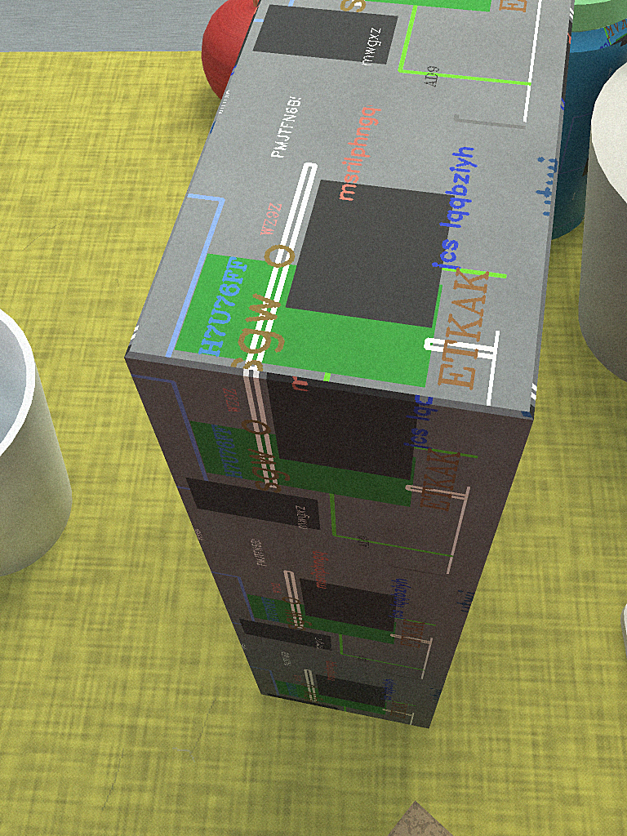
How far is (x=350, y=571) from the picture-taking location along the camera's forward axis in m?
0.199

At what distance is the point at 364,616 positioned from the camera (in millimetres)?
226

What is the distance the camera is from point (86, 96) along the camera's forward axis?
19.96 inches

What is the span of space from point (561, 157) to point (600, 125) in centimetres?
5.9

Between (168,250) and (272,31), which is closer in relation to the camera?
(168,250)

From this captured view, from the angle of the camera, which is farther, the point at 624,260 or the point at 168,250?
the point at 624,260

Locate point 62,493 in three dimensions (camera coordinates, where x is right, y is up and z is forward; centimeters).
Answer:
(-10.1, -3.0, 35.5)

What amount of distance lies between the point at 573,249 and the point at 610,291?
8.8cm

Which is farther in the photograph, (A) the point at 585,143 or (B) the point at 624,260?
(A) the point at 585,143

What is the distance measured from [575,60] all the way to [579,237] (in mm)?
114

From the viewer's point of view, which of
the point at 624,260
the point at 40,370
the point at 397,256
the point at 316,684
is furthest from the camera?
the point at 40,370

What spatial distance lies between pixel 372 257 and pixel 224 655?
23.2cm

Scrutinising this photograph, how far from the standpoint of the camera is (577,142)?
1.237 ft

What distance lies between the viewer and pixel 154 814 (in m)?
0.313

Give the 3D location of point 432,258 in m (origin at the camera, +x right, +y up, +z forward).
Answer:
(0.019, 0.026, 0.145)

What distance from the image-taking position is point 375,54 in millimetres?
171

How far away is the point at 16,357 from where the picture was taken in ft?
1.066

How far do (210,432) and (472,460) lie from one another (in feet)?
0.149

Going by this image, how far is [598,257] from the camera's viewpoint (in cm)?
34.8

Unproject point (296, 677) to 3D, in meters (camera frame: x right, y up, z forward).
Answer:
(-0.006, -0.087, 0.297)

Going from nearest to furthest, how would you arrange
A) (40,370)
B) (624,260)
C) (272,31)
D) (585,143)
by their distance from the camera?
(272,31) → (624,260) → (585,143) → (40,370)

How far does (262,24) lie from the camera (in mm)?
177

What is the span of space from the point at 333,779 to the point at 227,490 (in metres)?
0.184
